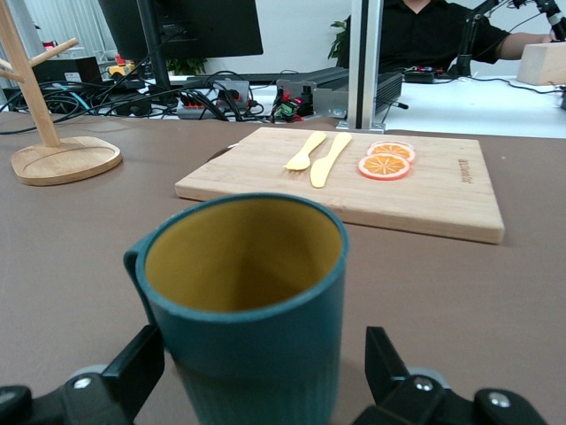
Prompt: Is the fingertip distance to the teal cup shorter than 70 millimetres? (Y/N)
Response: Y

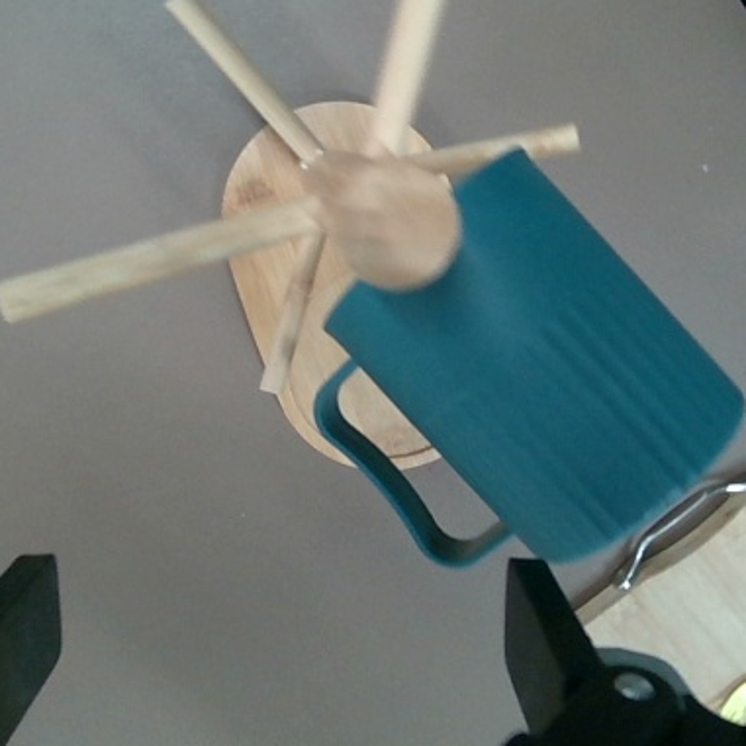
Prompt: Is the fingertip distance to the teal cup shorter than 200 millimetres? (Y/N)
Response: Y

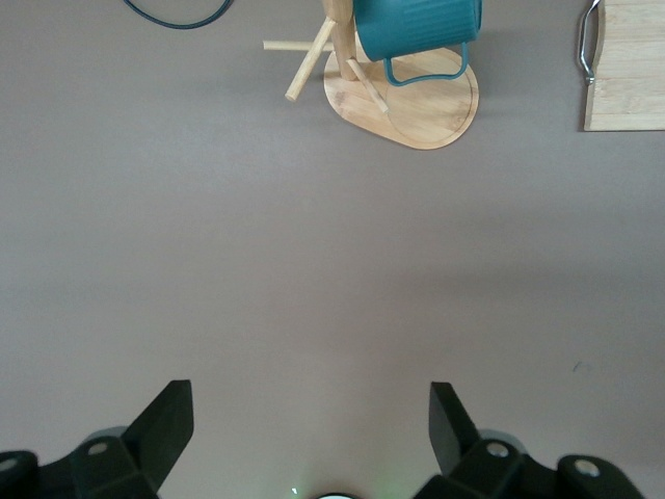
Prompt: Is the fingertip distance to the teal cup shorter than 240 millimetres? (Y/N)
Response: N

